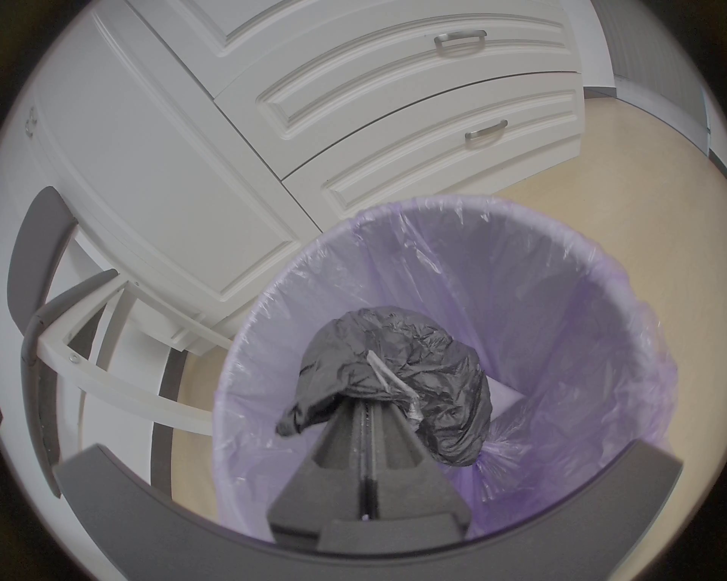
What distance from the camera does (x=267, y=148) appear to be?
10.13 inches

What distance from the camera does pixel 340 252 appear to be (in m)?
0.142

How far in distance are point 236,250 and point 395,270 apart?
15.45 inches

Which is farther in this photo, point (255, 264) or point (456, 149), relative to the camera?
point (255, 264)

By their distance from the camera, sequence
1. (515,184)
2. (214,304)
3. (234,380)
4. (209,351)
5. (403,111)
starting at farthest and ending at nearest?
1. (209,351)
2. (214,304)
3. (515,184)
4. (403,111)
5. (234,380)

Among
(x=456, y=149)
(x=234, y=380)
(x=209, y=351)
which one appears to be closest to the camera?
(x=234, y=380)

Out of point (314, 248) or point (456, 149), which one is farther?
point (456, 149)

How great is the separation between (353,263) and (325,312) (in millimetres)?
47

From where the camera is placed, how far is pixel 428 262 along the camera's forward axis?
127mm

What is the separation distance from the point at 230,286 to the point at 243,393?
0.431 metres

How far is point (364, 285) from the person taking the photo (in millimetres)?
155

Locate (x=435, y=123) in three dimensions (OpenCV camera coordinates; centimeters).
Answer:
(12.8, -29.8, 27.2)

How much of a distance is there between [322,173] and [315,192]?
0.038m

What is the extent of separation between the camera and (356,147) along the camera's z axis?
0.950 ft

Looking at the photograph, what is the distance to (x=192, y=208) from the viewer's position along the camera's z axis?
287 mm

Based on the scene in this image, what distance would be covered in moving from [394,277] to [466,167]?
0.369m

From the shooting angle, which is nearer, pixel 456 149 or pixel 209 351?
pixel 456 149

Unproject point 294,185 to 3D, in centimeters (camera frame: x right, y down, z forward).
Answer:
(-12.4, -18.9, 31.6)

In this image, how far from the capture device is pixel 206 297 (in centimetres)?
45.2

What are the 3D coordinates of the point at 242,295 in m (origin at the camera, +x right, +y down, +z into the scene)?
(-0.326, 0.012, 0.478)

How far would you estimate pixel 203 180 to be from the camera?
260 mm

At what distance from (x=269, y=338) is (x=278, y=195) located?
29.1 cm

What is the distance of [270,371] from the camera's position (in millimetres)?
137
